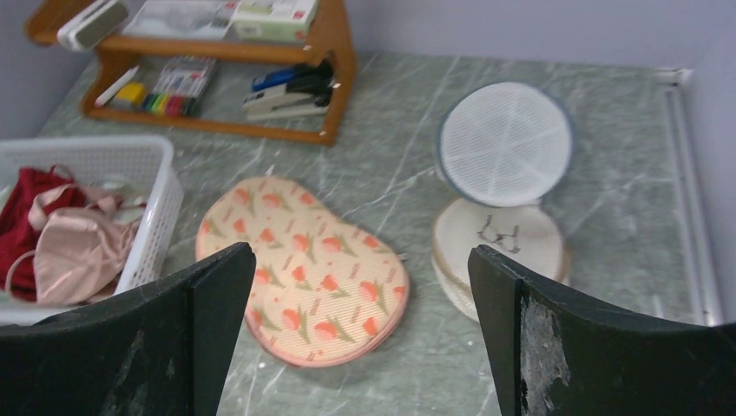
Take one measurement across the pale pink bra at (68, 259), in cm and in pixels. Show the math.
Real span ~ 17.2 cm
Endpoints: (53, 304), (94, 188)
Span in pixels = sqrt((94 - 53)**2 + (304 - 188)**2) = 123 px
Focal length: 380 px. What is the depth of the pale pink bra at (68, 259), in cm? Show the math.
Depth = focal length * real span / span in pixels = 380 * 17.2 / 123 = 53.1 cm
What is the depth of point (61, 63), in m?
0.773
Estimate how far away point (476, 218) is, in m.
0.489
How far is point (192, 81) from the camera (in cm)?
69.5
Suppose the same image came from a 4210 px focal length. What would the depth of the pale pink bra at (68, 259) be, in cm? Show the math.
Depth = focal length * real span / span in pixels = 4210 * 17.2 / 123 = 588.7 cm
